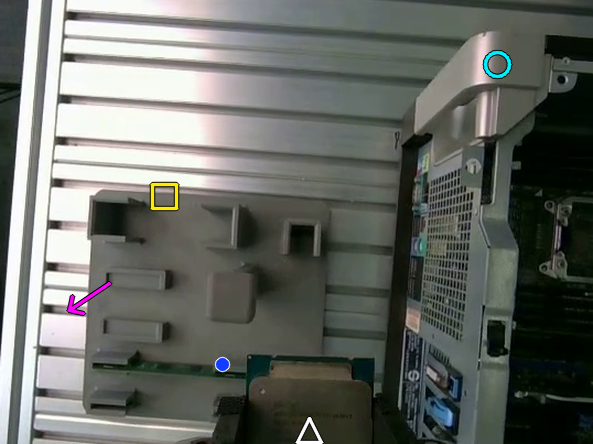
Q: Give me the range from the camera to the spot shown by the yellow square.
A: Approximately 402 mm.
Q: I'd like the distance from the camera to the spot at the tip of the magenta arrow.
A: Somewhere near 403 mm.
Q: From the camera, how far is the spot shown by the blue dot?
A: About 384 mm from the camera.
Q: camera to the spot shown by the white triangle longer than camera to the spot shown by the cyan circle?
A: no
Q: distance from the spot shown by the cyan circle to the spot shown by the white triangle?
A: It's about 213 mm.
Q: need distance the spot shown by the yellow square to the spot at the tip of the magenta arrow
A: They're about 142 mm apart.
